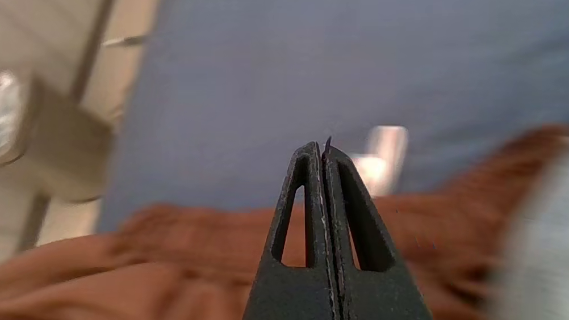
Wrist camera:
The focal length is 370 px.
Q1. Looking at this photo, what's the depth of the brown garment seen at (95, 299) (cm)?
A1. The brown garment seen at (95, 299) sits about 20.1cm away.

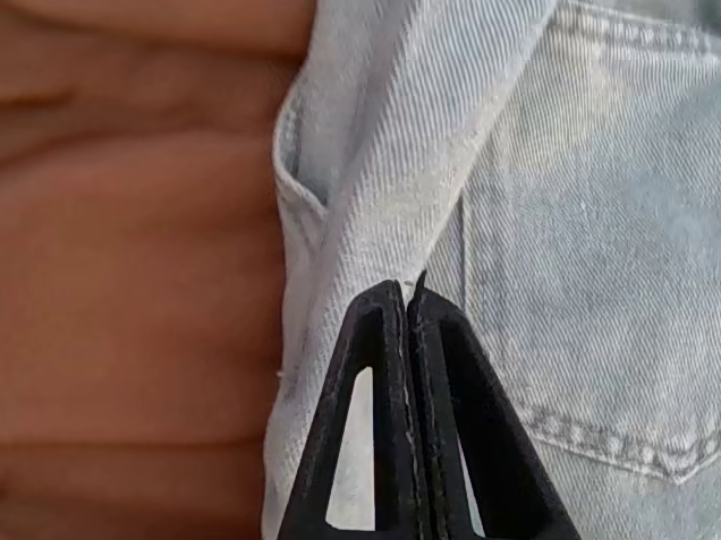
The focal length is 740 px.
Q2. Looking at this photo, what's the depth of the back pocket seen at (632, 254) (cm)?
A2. The back pocket seen at (632, 254) sits about 22.8cm away.

